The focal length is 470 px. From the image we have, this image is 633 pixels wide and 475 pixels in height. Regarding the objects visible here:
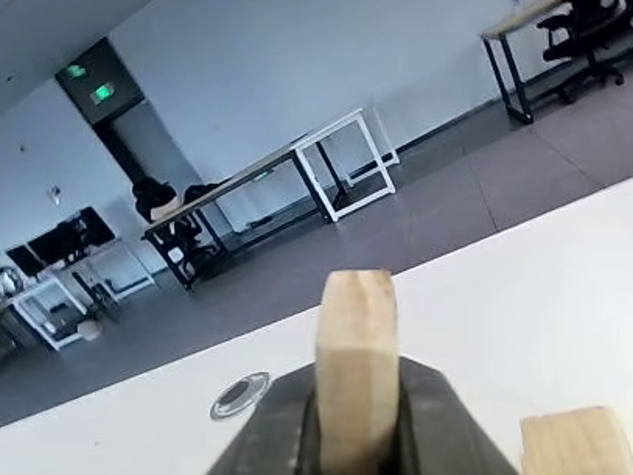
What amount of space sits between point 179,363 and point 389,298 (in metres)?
0.47

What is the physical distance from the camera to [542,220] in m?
0.36

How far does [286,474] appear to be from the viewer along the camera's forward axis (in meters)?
0.06

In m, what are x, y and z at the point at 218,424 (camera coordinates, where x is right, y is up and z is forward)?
(-0.076, -0.144, 0.358)

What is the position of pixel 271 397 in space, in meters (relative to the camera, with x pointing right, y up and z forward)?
(-0.008, -0.027, 0.077)

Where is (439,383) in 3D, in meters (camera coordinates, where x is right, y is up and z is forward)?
(0.019, -0.023, 0.070)

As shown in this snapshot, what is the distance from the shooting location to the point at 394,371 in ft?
0.22

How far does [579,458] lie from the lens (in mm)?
159

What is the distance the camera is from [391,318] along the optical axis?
0.07 metres

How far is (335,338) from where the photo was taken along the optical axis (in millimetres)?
69

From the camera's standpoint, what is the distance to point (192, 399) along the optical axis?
420 millimetres

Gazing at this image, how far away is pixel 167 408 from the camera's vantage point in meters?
0.43

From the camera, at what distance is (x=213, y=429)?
0.35 metres
